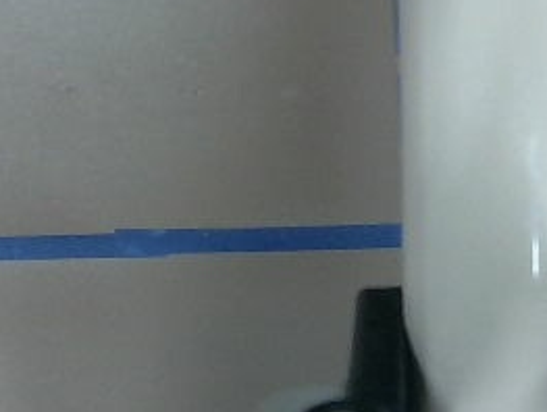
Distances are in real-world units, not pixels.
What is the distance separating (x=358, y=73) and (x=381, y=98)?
11mm

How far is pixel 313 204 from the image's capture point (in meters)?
0.32

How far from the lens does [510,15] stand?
0.13m

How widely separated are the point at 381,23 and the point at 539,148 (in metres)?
0.16

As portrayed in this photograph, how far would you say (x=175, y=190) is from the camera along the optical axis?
0.33m

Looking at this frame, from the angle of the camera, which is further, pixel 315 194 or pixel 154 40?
pixel 315 194

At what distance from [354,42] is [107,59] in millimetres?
76

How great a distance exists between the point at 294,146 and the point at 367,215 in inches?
1.36

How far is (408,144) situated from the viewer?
0.14 m

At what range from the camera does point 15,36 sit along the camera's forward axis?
30.5cm

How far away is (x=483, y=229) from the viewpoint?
0.14 metres

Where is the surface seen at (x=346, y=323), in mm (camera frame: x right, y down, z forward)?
(26, 41, 348)

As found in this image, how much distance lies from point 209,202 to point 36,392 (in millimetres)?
109

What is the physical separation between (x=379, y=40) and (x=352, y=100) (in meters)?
0.02

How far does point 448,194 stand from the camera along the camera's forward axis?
137 millimetres

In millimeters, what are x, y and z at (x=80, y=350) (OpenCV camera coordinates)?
(-68, 51, 369)

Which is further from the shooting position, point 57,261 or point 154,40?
point 57,261

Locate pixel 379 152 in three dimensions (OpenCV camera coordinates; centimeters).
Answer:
(3.4, -1.7, 31.0)

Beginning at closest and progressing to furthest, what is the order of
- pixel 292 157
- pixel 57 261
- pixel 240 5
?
pixel 240 5 → pixel 292 157 → pixel 57 261

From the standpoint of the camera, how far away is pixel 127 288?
1.154 ft

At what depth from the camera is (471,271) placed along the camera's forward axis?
13.7 cm

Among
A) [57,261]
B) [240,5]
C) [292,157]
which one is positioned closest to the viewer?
[240,5]
